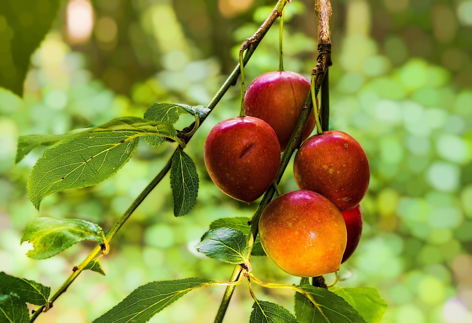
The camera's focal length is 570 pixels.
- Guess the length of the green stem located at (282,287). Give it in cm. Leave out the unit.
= 2.4
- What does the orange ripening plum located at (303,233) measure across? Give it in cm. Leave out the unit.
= 2.9
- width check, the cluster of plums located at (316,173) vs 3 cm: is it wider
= yes
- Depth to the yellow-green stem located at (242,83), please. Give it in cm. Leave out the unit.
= 21.4
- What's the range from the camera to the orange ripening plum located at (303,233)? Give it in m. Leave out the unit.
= 0.194
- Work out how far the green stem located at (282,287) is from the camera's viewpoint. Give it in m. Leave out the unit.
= 0.184
